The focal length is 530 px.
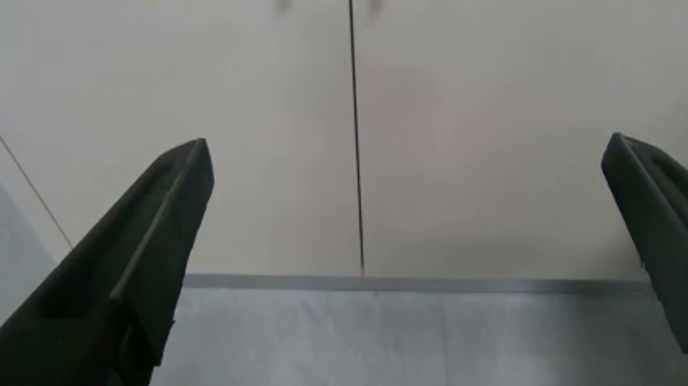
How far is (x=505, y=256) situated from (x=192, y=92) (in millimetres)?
411

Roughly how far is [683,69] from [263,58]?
0.367 m

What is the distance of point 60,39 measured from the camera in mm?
464

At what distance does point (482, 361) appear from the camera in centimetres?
73.0

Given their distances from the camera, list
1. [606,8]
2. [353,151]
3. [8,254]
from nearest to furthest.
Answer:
[606,8], [353,151], [8,254]

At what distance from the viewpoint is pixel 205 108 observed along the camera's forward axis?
50.9 centimetres

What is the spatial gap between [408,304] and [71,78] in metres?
0.535

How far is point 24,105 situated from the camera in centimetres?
51.9

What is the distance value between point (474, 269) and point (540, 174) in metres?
0.178

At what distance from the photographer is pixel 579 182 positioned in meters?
0.551

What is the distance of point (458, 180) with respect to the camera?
0.561 m

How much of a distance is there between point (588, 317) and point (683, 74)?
425 millimetres

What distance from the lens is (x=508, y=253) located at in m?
0.648

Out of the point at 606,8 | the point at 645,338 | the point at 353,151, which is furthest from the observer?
the point at 645,338

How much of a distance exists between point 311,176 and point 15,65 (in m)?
0.290

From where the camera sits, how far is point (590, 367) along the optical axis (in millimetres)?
708

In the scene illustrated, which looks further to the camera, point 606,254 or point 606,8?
point 606,254

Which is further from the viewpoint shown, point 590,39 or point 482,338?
point 482,338

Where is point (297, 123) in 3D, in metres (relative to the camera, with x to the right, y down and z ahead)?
(-0.045, -0.068, 0.516)

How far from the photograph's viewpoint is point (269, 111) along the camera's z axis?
0.508 metres

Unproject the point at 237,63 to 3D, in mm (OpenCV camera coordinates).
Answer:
(-93, -115, 470)

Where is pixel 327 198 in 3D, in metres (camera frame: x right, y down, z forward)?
(-0.018, 0.006, 0.593)

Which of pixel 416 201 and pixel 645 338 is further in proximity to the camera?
pixel 645 338
